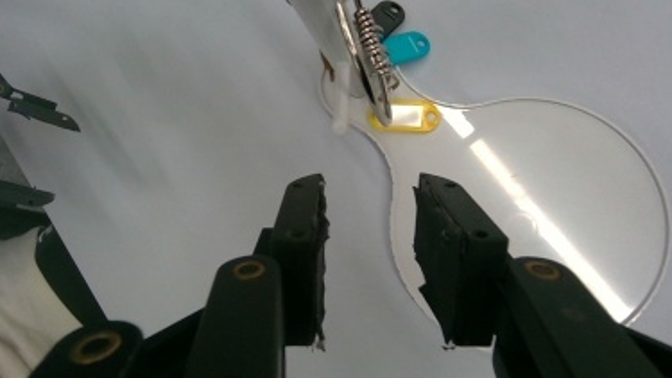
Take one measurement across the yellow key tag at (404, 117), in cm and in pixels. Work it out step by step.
Actual span ≈ 2.3 cm
Edge pixels: (404, 99), (404, 131)
Apparent span = 131 - 99 = 32 px
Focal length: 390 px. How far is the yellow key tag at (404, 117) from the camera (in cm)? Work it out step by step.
Distance from the camera = focal length × actual span / apparent span = 390 × 2.3 / 32 = 28.0 cm
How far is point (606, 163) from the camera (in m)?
0.251
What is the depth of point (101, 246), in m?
0.329
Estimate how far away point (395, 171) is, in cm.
27.5
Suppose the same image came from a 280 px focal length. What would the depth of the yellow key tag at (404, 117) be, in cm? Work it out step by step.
Distance from the camera = focal length × actual span / apparent span = 280 × 2.3 / 32 = 20.1 cm
